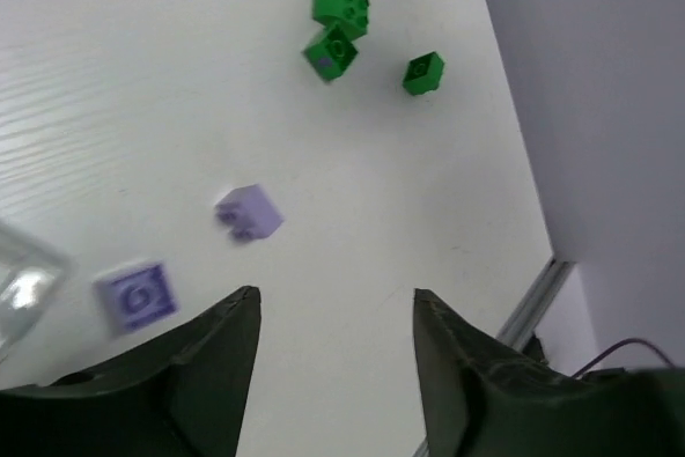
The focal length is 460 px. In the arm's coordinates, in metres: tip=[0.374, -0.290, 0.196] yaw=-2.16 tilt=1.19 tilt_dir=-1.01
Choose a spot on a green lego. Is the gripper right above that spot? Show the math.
Green lego: pixel (338, 2)
Where the gripper would land: (150, 299)
Gap right in the picture: about 0.132 m
Gap up in the picture: about 0.243 m
Picture right, in the arm's axes = (cos(yaw), sin(yaw)) = (cos(-2.16), sin(-2.16)) = (-0.556, -0.831)
Picture up, in the arm's axes = (-sin(yaw), cos(yaw)) = (0.831, -0.556)
Move = gap right * picture right + gap up * picture up = 0.132 * (-0.556, -0.831) + 0.243 * (0.831, -0.556) = (0.129, -0.245) m
Goal = tip + move = (0.374, -0.290) + (0.129, -0.245) = (0.503, -0.535) m
Distance to move = sqrt(0.129^2 + (-0.245)^2) = 0.277 m
Lined up (within 0.02 m)? 0.277 >= 0.02, so no
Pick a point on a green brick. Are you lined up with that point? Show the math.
Green brick: pixel (330, 52)
Where the gripper would land: (150, 299)
Gap right in the picture: about 0.125 m
Gap up in the picture: about 0.197 m
Picture right, in the arm's axes = (cos(yaw), sin(yaw)) = (cos(-2.16), sin(-2.16)) = (-0.556, -0.831)
Picture up, in the arm's axes = (-sin(yaw), cos(yaw)) = (0.831, -0.556)
Move = gap right * picture right + gap up * picture up = 0.125 * (-0.556, -0.831) + 0.197 * (0.831, -0.556) = (0.094, -0.213) m
Goal = tip + move = (0.374, -0.290) + (0.094, -0.213) = (0.468, -0.503) m
Distance to move = sqrt(0.094^2 + (-0.213)^2) = 0.233 m
Lined up (within 0.02 m)? 0.233 >= 0.02, so no
